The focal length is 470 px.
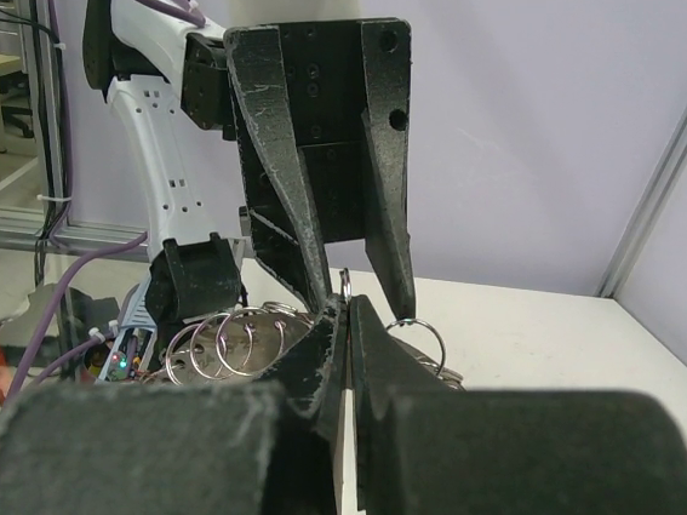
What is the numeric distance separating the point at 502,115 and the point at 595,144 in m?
0.18

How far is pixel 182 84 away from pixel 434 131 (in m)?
0.50

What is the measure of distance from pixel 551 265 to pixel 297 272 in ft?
2.72

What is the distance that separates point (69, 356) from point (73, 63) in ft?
1.38

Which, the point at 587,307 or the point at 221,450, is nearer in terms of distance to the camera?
the point at 221,450

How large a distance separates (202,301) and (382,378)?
406 mm

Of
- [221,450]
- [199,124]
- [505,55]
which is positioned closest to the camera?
[221,450]

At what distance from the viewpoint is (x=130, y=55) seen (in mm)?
477

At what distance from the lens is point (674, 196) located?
81.3cm

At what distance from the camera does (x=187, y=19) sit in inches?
15.07

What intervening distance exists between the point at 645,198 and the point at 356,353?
94.6cm

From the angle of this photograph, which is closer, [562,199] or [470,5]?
[470,5]

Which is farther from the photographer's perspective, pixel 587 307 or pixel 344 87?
pixel 587 307

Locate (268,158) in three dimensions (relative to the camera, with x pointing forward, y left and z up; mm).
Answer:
(180, 29, 38)

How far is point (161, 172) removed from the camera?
47.7 centimetres

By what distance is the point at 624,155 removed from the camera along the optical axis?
0.81m

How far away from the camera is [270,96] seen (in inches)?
7.18

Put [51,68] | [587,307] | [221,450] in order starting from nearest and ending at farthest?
[221,450], [51,68], [587,307]

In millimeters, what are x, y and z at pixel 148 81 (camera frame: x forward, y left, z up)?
(490, 203, 183)

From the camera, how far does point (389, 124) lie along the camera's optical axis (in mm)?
193

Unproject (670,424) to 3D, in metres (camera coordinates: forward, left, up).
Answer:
(0.033, -0.023, -0.012)

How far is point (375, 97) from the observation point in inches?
7.41

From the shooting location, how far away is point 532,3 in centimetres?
68.3
